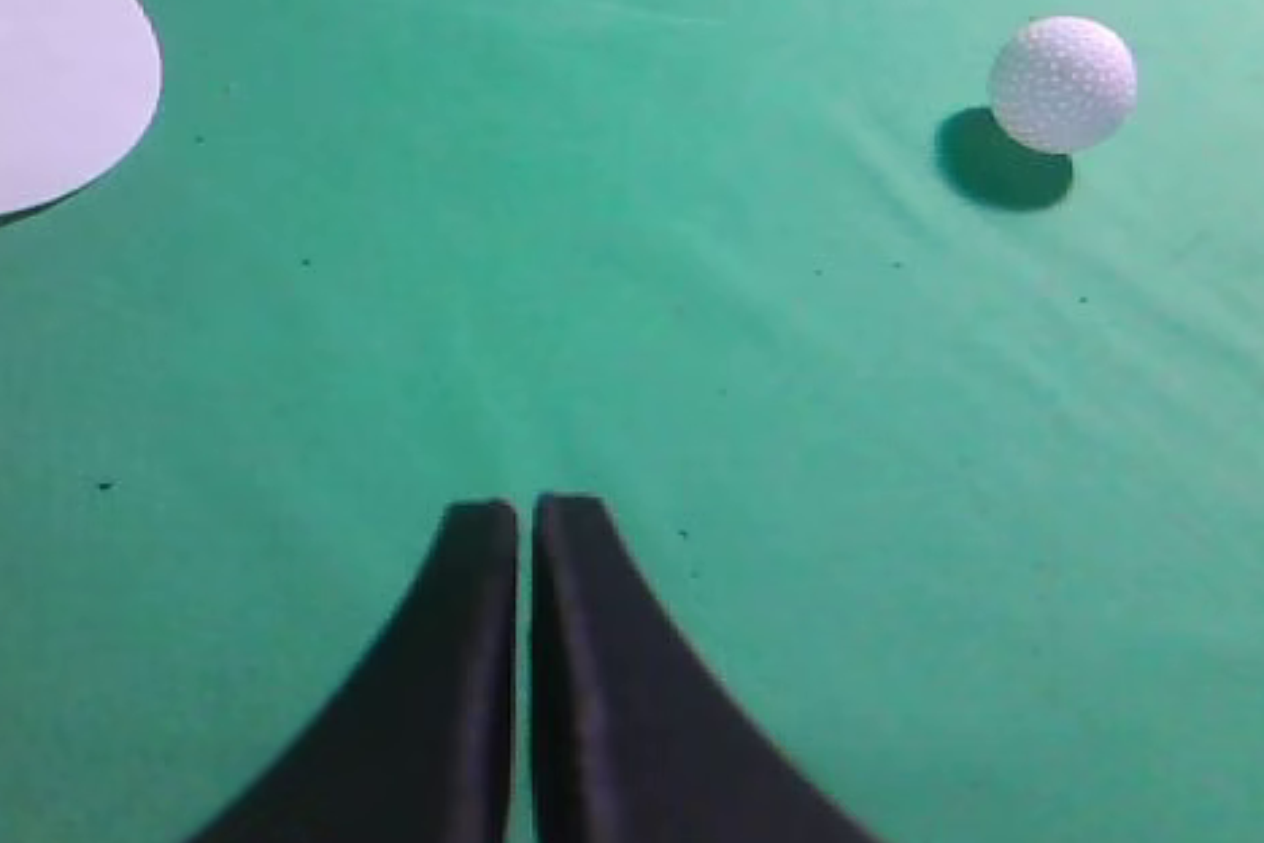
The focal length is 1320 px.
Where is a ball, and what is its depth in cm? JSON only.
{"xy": [1065, 68], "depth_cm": 37.3}
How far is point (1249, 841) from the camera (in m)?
0.258
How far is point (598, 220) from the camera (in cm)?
33.6
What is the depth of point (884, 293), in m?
0.342
